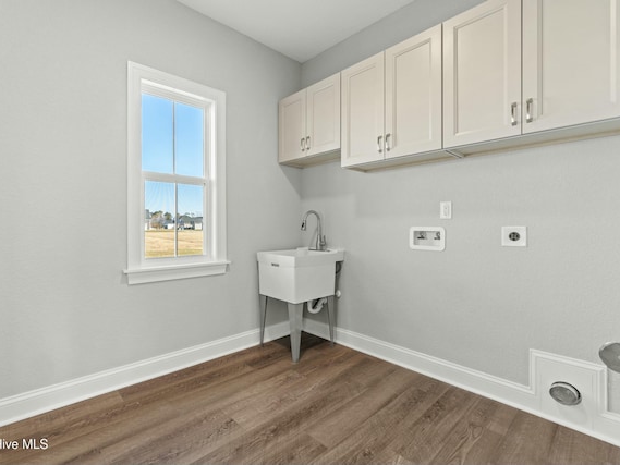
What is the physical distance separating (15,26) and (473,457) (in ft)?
10.8

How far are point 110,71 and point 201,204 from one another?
109 cm

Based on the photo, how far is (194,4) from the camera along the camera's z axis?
7.85ft

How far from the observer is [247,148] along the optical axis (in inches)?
112

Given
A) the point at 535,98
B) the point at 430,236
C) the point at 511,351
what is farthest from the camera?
the point at 430,236

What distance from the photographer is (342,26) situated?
2703mm

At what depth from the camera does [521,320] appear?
1.96m

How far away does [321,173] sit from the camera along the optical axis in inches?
122

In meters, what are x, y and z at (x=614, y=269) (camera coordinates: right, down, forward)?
(1.55, 0.19, 1.68)

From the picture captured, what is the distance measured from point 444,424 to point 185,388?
1615 mm

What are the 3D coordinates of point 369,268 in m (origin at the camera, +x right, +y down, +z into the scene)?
(0.51, 0.31, 2.72)

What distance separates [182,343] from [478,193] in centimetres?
239

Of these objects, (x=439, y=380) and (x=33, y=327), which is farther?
(x=439, y=380)

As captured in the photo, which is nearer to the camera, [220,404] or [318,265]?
[220,404]

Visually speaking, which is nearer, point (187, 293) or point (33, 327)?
point (33, 327)

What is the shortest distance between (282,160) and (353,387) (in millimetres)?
2023

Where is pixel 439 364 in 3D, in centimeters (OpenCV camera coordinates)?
(92, 94, 229)

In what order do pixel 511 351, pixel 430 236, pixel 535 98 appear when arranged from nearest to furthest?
1. pixel 535 98
2. pixel 511 351
3. pixel 430 236

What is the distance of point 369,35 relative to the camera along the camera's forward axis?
2.70 meters

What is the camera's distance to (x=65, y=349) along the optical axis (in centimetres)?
188

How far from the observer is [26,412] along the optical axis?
175 cm

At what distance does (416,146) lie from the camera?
6.88 feet

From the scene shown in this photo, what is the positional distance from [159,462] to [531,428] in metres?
1.90
